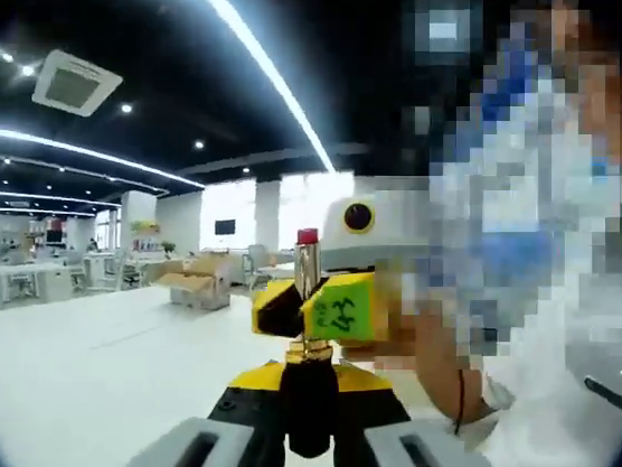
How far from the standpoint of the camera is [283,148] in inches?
188.78

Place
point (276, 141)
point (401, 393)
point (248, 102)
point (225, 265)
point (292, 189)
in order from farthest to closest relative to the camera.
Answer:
point (292, 189)
point (276, 141)
point (248, 102)
point (225, 265)
point (401, 393)

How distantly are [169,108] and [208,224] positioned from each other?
3.981 metres

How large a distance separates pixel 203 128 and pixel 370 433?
452.1 cm

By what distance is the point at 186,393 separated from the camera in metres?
0.287

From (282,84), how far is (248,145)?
8.388 ft

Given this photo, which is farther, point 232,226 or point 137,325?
point 232,226

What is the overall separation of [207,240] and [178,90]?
4.514m

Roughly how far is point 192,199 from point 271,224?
111.95 inches

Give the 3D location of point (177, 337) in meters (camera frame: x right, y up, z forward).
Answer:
(-0.361, -0.273, 0.516)

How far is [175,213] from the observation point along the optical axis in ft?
21.783

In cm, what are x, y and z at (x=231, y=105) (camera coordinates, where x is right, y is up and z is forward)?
(-121.1, 198.2, 310.3)

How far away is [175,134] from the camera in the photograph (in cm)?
362.8

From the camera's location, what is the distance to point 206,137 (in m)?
3.974

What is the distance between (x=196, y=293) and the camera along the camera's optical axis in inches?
31.76

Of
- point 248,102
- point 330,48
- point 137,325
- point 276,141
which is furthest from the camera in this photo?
point 276,141

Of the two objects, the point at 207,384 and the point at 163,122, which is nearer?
the point at 207,384

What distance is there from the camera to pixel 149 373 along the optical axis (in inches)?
12.52

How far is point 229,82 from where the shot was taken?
253.7cm

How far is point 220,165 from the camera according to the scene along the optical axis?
17.169 feet

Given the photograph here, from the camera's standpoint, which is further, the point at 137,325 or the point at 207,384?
the point at 137,325

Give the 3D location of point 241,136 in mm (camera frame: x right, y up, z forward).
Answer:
(-1322, 1879, 4111)

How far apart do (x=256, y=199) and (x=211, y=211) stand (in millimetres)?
1451
